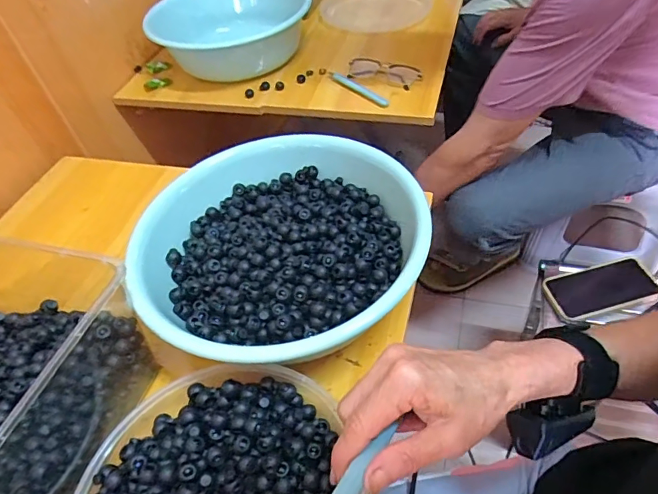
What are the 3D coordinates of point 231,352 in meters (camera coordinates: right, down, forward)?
(-0.079, 0.087, 0.394)

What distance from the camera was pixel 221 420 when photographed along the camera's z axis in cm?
41.0

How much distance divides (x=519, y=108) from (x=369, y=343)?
40.1 cm

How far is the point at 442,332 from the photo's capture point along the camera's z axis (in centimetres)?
103.3

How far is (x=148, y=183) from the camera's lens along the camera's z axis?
2.414 feet

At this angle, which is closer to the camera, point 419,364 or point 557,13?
point 419,364

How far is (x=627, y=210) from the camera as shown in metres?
0.905

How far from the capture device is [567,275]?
728 mm

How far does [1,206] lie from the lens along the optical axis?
28.62 inches

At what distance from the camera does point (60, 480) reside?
38.8cm

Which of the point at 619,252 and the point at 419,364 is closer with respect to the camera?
the point at 419,364

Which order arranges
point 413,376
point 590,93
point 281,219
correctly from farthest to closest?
point 590,93, point 281,219, point 413,376

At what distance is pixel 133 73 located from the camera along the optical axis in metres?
0.926

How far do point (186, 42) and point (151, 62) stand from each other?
129 millimetres

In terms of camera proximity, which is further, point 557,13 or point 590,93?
point 590,93

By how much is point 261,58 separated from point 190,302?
0.530 m

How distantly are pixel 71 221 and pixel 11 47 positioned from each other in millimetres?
269

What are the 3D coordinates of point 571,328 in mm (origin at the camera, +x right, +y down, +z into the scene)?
(175, 59, 329)

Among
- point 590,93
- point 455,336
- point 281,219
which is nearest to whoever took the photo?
point 281,219

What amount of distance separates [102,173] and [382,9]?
73.4cm

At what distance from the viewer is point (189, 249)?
53.7 cm

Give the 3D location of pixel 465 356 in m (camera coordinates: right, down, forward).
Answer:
(0.088, 0.071, 0.301)

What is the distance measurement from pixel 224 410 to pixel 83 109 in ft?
2.236
